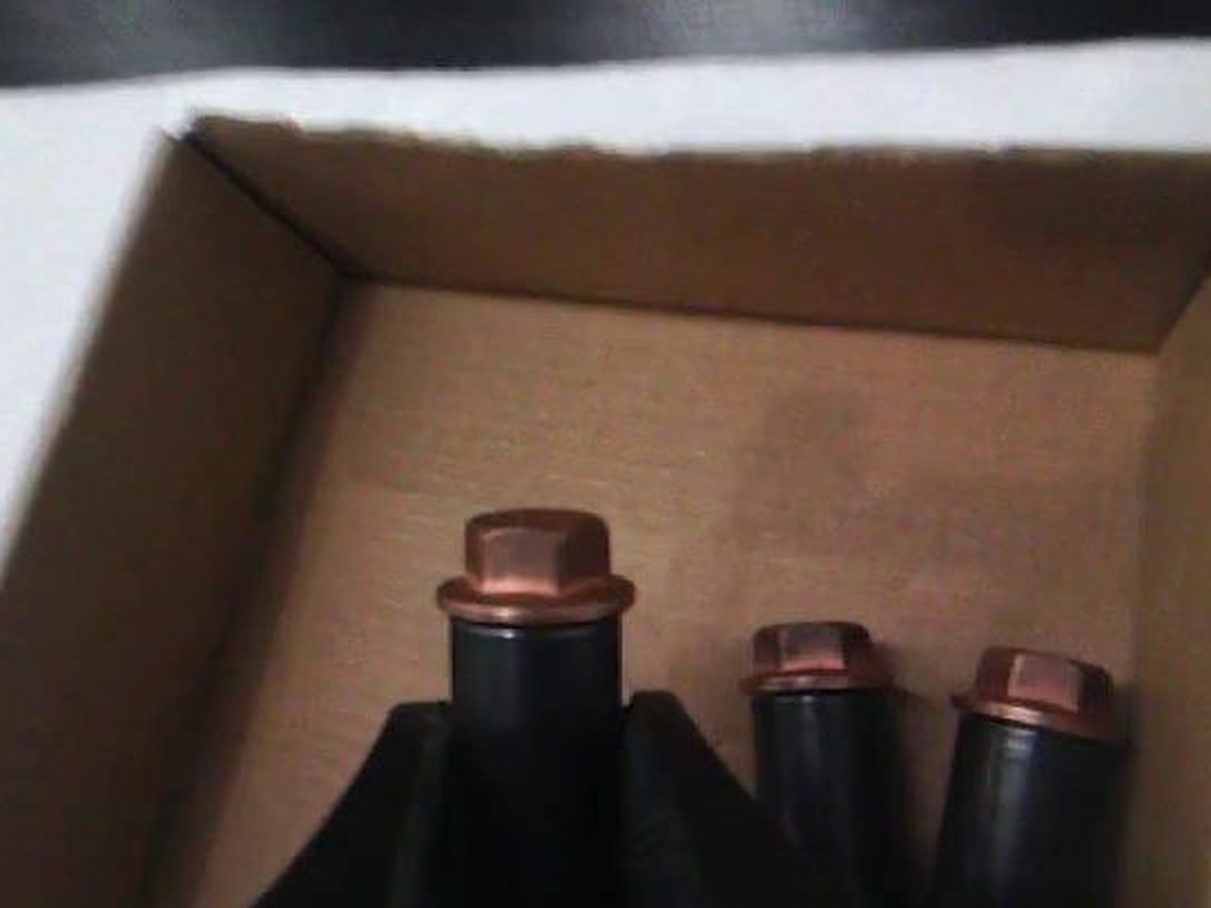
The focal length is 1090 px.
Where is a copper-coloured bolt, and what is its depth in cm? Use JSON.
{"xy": [538, 563], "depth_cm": 10.6}
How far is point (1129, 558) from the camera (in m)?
0.162
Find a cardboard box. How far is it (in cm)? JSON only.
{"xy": [915, 395], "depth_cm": 17.6}
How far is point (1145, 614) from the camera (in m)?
0.157
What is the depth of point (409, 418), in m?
0.197
